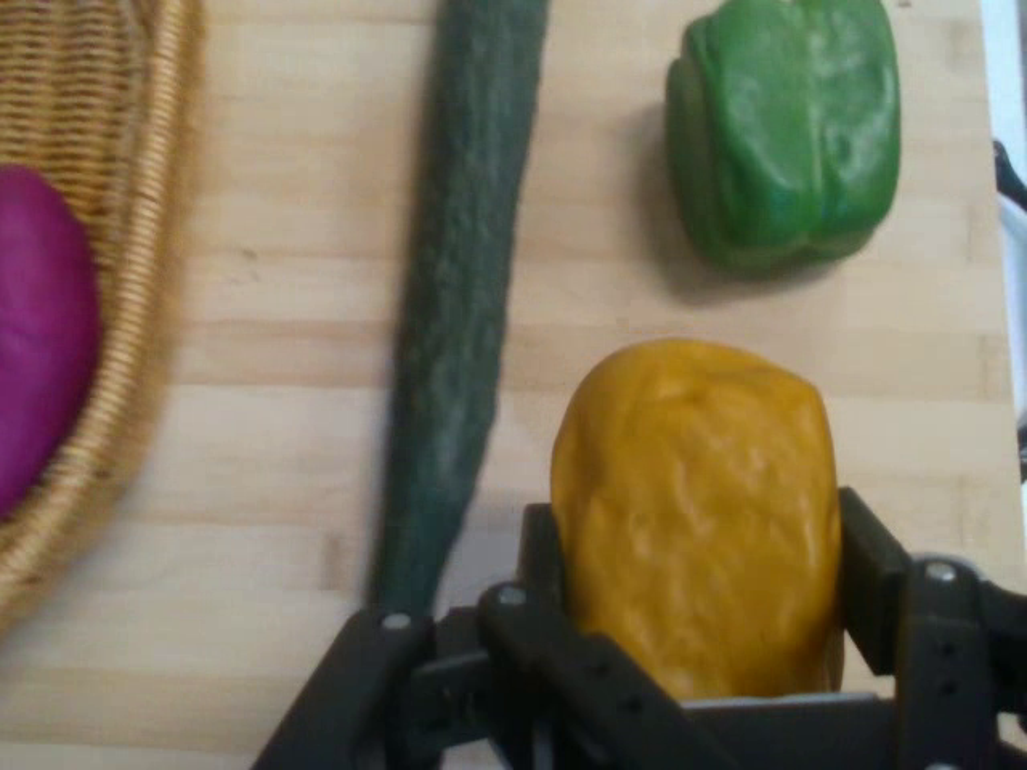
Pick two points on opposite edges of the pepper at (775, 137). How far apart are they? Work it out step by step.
Real size ~ 7.3 cm
Edge pixels: (665, 137), (899, 137)
Size in the image = 899 - 665 = 234 px
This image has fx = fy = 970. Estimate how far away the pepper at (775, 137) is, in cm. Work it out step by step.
Distance from the camera = focal length * real size / size in the image = 970 * 7.3 / 234 = 30.3 cm
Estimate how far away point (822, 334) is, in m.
0.345
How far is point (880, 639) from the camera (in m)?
0.150
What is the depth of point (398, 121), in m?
0.372
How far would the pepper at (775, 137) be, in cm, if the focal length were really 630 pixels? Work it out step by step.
Distance from the camera = focal length * real size / size in the image = 630 * 7.3 / 234 = 19.7 cm
